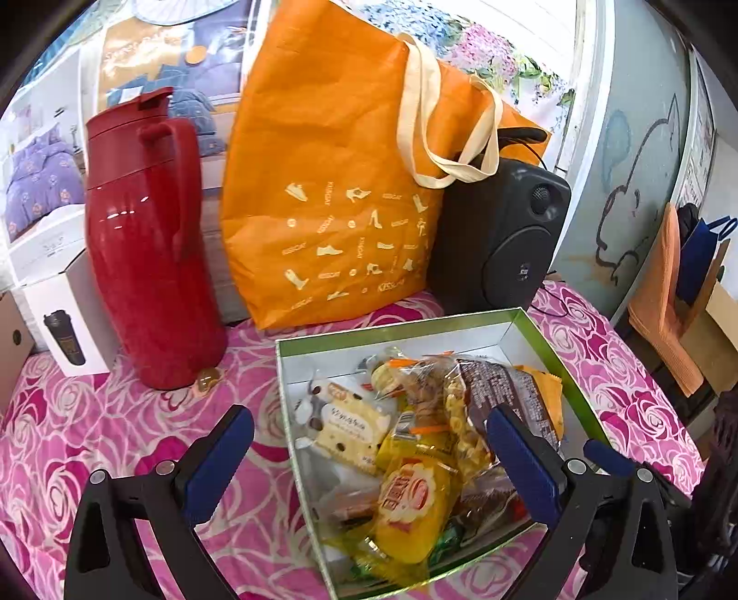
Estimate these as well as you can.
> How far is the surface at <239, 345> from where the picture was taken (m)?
0.31 metres
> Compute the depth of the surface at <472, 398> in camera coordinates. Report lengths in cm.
17 centimetres
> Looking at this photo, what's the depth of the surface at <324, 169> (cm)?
22 centimetres
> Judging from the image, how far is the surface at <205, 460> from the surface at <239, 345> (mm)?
269 millimetres
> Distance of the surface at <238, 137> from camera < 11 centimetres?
nope
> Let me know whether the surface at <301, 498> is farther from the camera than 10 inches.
nope
